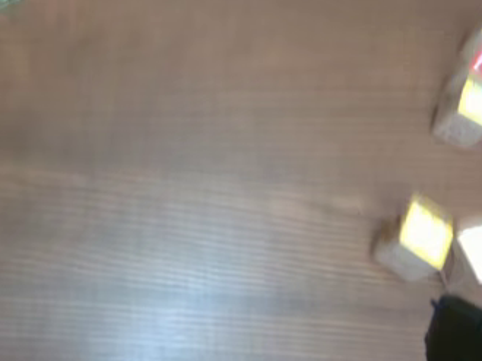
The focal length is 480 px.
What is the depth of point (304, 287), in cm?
29.0
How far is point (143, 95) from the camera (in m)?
0.332
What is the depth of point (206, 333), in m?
0.267
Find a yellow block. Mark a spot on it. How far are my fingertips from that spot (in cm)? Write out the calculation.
Where the fingertips would meet: pixel (167, 319), depth ~ 9.5 cm
Yellow block: pixel (425, 237), depth ~ 28.4 cm
Ahead = object depth - fingertip depth = 28.4 - 9.5 = 18.9 cm
Right of the fingertips ~ 15.4 cm
Down from the fingertips ~ 1.8 cm
Straight-line distance = sqrt(ahead**2 + right**2 + down**2) = sqrt(18.9**2 + 15.4**2 + 1.8**2) = 24.4 cm
